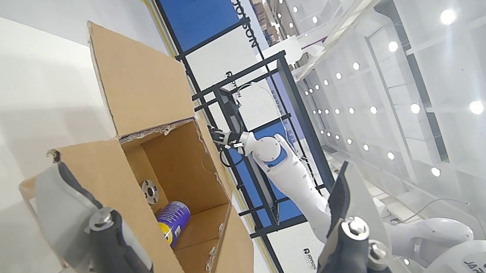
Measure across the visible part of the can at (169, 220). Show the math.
Physical size ≈ 6.2 cm
Opposite edges: (158, 213), (183, 228)
Size in pixels = √((183 - 158)² + (228 - 213)²) = 29 px
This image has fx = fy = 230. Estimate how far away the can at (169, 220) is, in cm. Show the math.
Depth = focal length × physical size / size in pixels = 230 × 6.2 / 29 = 49.2 cm
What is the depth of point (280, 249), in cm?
318.9
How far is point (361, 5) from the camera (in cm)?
406.4
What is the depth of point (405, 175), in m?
5.443
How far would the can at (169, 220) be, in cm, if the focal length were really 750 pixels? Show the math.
Depth = focal length × physical size / size in pixels = 750 × 6.2 / 29 = 160.3 cm
